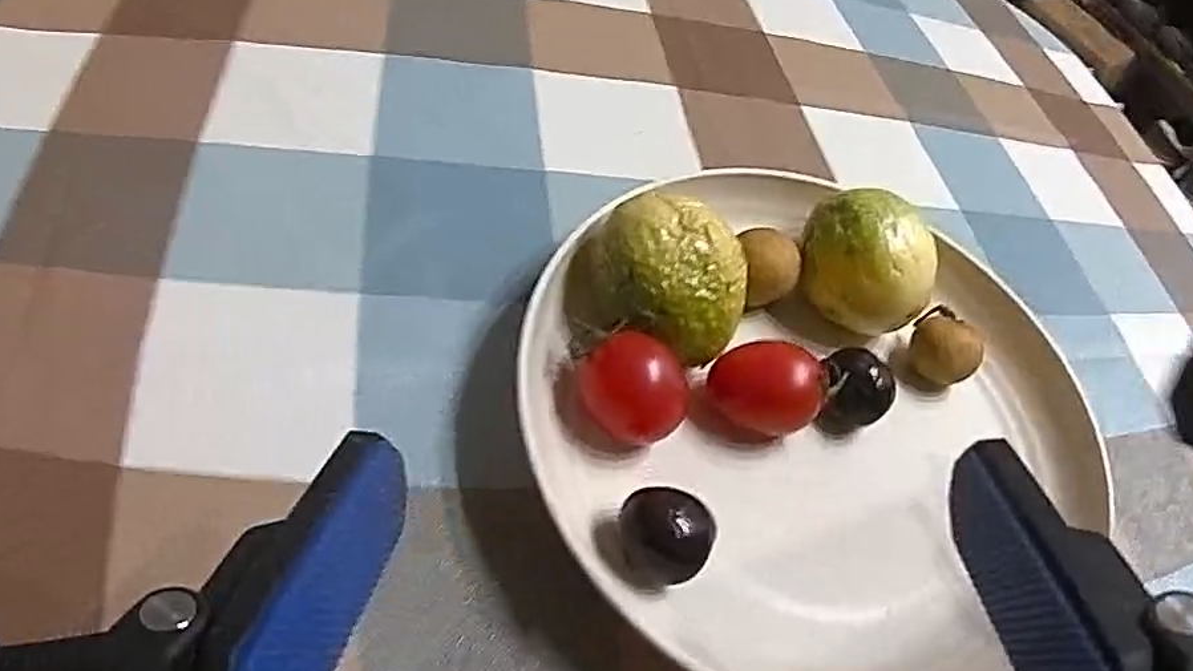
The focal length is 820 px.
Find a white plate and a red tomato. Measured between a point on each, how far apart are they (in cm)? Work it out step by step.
White plate: pixel (833, 605), depth: about 22.3 cm
Red tomato: pixel (767, 388), depth: about 24.5 cm
Gap in the image plane: about 6.7 cm
Depth gap = 24.5 - 22.3 = 2.2 cm
Distance = sqrt(gap in the image plane^2 + depth gap^2) = sqrt(6.7^2 + 2.2^2) = 7.1 cm
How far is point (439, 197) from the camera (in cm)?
29.5
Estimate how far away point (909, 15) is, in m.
0.554
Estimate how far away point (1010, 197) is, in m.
0.423
